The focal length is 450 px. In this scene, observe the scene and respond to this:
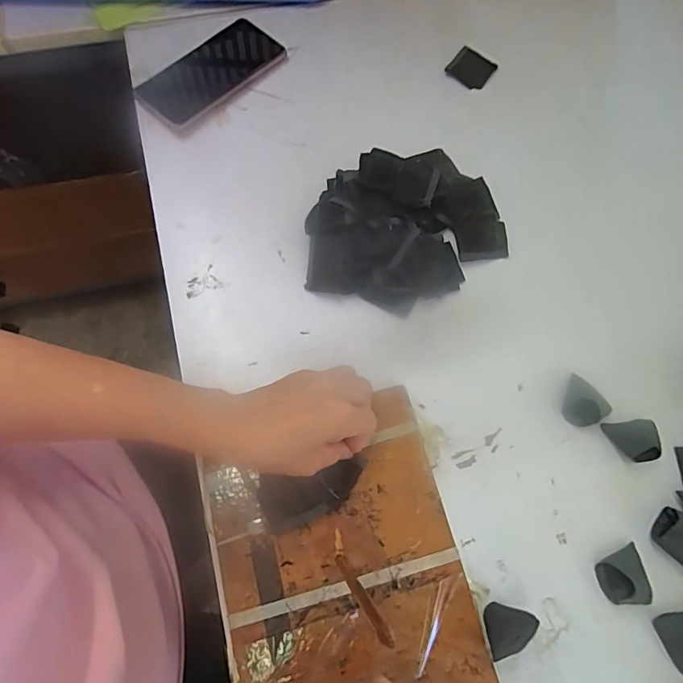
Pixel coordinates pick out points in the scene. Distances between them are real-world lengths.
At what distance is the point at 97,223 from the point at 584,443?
2.881 ft

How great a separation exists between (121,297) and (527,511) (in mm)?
1071

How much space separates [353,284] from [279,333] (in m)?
0.082

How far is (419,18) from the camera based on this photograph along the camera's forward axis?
1.804 ft

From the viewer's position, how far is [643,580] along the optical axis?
0.354 metres

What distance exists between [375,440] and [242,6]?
538mm

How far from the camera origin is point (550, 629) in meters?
0.345

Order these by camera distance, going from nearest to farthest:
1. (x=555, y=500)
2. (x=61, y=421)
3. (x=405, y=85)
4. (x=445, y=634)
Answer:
(x=61, y=421) → (x=445, y=634) → (x=555, y=500) → (x=405, y=85)

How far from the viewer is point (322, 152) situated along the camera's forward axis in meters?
0.479

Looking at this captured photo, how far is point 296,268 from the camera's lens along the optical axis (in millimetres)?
435

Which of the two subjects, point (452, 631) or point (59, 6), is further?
point (59, 6)

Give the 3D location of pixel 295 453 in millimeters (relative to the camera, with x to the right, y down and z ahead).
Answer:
(-31, 74, 299)

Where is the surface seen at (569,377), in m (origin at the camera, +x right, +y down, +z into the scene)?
(0.209, 0.033, 0.412)

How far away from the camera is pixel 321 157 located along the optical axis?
47.6 centimetres

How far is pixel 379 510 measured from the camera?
0.357m

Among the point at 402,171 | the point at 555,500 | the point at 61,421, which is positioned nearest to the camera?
the point at 61,421

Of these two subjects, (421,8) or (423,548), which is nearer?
(423,548)

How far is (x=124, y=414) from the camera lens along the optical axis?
10.96 inches

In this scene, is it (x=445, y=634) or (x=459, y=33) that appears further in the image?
(x=459, y=33)

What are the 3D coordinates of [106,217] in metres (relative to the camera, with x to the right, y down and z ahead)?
(-0.441, -0.232, 0.847)

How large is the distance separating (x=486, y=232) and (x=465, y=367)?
5.52 inches

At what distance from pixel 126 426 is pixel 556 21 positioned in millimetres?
657

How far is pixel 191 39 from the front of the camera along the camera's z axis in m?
0.502
